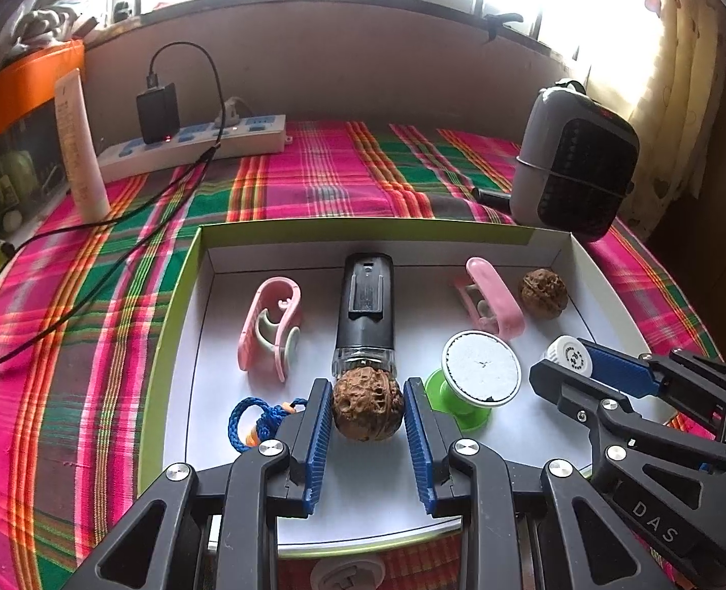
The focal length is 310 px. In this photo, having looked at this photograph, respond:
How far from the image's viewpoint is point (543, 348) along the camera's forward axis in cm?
15.8

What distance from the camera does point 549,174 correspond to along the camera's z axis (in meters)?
0.20

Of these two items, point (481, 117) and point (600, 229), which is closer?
point (600, 229)

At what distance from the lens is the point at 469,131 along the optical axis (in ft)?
1.63

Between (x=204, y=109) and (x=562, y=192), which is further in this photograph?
(x=204, y=109)

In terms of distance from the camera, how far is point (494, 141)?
441mm

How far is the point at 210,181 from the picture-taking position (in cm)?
25.1

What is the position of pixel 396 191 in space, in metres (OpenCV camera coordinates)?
(0.027, -0.086, 0.250)

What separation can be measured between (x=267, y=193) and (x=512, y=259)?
0.626ft

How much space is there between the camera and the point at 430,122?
1.560 ft

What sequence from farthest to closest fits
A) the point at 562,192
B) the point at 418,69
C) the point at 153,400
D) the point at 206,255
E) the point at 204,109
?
1. the point at 418,69
2. the point at 204,109
3. the point at 562,192
4. the point at 206,255
5. the point at 153,400

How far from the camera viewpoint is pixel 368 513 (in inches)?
3.82

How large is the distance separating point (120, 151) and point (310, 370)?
0.36m

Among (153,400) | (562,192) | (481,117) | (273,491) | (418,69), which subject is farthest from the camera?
(481,117)

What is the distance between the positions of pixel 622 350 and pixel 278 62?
0.52 meters

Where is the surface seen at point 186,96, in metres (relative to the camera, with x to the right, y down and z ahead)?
(-0.266, -0.303, 0.347)

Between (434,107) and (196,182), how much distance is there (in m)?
0.41

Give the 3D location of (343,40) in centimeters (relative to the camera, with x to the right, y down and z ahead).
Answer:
(-3.0, -38.2, 35.4)

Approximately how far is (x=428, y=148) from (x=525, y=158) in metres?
0.17

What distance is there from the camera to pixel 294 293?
0.14 meters

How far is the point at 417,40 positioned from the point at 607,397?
0.52 meters

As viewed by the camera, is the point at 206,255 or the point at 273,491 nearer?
the point at 273,491

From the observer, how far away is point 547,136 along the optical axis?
0.18 m
